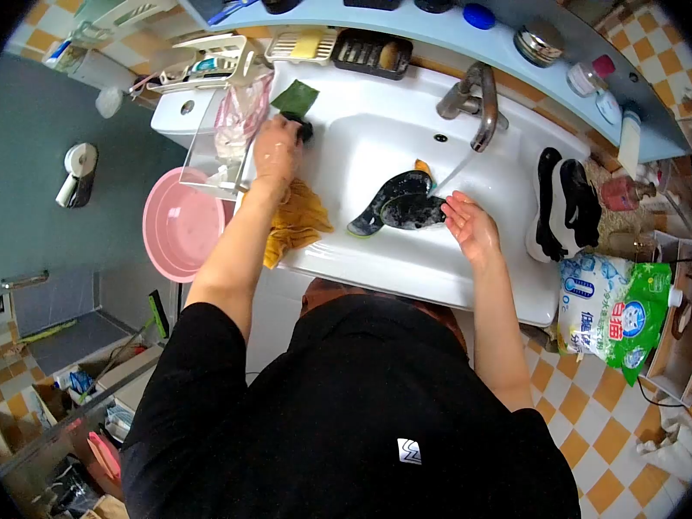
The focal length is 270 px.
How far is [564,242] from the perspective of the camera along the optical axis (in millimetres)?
385

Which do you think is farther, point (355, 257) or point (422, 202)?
point (422, 202)

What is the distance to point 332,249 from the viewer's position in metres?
0.571

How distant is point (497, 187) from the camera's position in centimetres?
56.9

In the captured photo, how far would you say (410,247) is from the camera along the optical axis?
60.8cm

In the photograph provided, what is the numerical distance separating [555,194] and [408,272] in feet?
1.255

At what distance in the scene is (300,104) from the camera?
1.688 feet

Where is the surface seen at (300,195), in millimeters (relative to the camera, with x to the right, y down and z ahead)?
(-91, -128, 521)

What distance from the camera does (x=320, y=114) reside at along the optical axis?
0.533 m

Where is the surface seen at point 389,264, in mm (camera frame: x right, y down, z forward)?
(94, 11, 569)

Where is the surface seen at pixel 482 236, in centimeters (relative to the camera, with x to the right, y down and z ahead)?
(22.3, -3.9, 39.5)

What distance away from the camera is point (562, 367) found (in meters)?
0.889

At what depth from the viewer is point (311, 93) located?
0.520m

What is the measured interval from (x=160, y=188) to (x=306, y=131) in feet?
2.207

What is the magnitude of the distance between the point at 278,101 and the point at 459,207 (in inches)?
17.83

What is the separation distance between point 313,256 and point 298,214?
9.5 cm

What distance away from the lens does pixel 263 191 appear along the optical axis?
40.2 cm

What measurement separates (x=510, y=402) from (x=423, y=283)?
1.067 ft

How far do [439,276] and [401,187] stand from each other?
239mm
